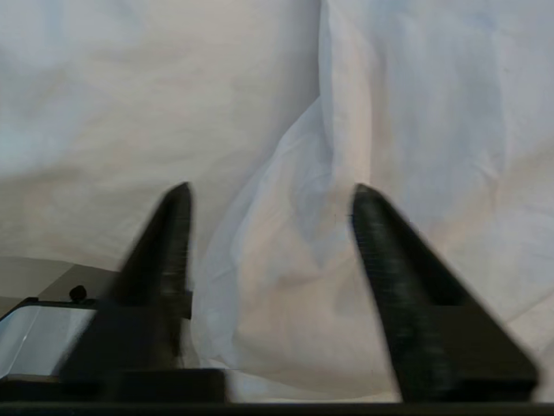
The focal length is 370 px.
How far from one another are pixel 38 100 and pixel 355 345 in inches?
7.13

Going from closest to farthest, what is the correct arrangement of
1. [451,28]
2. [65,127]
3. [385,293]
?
1. [385,293]
2. [451,28]
3. [65,127]

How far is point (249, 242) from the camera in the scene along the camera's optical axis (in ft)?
0.48

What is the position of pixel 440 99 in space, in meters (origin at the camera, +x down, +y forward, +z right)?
(-0.040, 0.144, 0.060)

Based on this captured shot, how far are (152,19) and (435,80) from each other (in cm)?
12.4

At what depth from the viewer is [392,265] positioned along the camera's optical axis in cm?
9.7

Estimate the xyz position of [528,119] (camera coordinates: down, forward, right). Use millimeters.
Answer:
(-33, 147, 93)

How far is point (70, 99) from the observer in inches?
6.60

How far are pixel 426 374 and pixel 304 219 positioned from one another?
7.7 cm

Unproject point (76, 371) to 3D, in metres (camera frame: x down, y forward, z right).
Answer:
(0.029, 0.063, -0.036)

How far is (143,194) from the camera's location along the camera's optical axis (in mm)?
181

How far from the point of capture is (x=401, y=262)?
0.10 meters

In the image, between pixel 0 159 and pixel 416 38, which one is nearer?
pixel 416 38

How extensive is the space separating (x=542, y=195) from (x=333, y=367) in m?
0.11

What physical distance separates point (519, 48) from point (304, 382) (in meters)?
0.15

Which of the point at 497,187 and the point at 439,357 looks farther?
the point at 497,187

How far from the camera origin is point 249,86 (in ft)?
0.56

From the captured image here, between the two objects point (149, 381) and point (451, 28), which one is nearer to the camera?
point (149, 381)

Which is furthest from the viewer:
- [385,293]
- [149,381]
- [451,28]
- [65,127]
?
[65,127]

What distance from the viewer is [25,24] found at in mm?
164

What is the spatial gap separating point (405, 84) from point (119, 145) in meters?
0.13

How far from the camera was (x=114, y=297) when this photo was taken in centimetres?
7.9

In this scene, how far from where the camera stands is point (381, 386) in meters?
0.17
